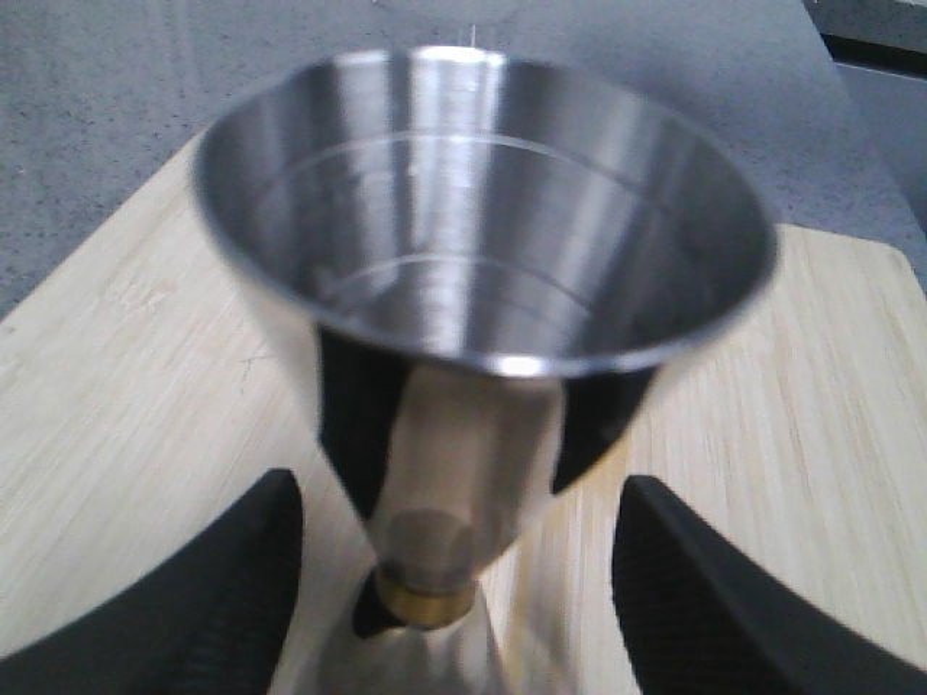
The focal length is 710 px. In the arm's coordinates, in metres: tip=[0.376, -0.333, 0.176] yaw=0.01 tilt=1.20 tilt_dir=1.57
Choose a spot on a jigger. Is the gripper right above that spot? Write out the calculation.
Jigger: pixel (481, 245)
Where the gripper would land: (461, 521)
Error right in the image ≈ -0.002 m
Error up in the image ≈ 0.003 m
Image right, in the arm's axes = (cos(yaw), sin(yaw)) = (cos(0.01), sin(0.01)) = (1.000, 0.010)
Image up, in the arm's axes = (-sin(yaw), cos(yaw)) = (-0.010, 1.000)
Move = error right · image right + error up · image up = -0.002 · (1.000, 0.010) + 0.003 · (-0.010, 1.000) = (-0.002, 0.003) m
New position = tip + move = (0.376, -0.333) + (-0.002, 0.003) = (0.374, -0.330) m
Distance to move = √((-0.002)² + 0.003²) = 0.004 m
Lined up (within 0.02 m)? 0.004 < 0.02, so yes
